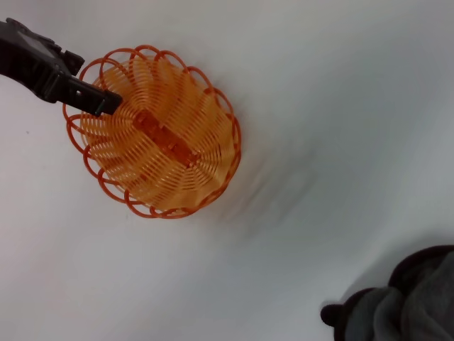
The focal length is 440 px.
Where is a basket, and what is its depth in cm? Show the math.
Location: (159, 135)
Edge pixels: (99, 58), (210, 203)
Size in the image = √((210 - 99)² + (203 - 58)²) = 183 px
Actual size ≈ 15.5 cm
Depth = focal length · actual size / size in the image = 440 · 15.5 / 183 = 37.3 cm
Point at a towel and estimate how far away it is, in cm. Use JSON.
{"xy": [408, 305], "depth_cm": 27.1}
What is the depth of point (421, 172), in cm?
33.3
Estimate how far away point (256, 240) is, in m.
0.353
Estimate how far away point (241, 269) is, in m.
0.353
